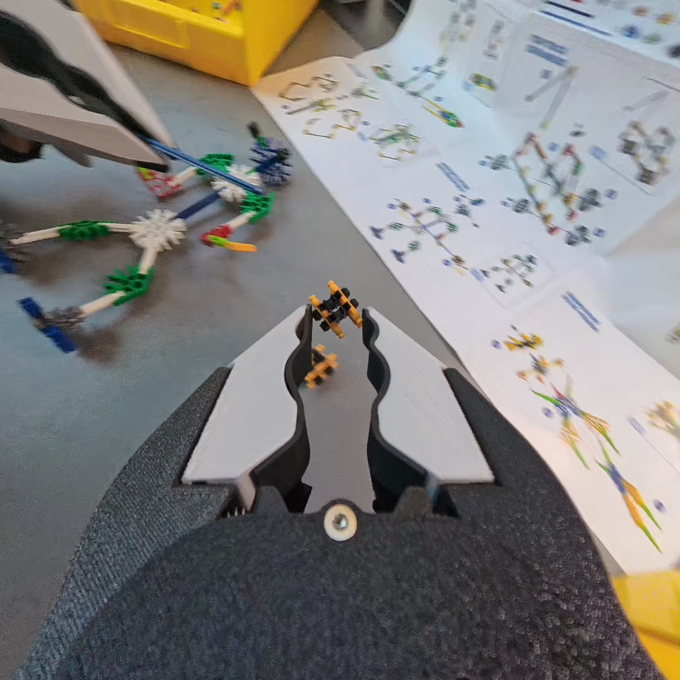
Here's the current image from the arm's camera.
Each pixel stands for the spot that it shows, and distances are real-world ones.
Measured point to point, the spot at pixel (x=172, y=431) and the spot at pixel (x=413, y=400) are 7 cm apart.
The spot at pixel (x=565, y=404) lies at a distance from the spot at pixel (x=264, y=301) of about 24 cm.
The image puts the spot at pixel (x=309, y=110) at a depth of 31 cm.
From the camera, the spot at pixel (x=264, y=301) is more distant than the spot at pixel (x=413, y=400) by 14 cm.
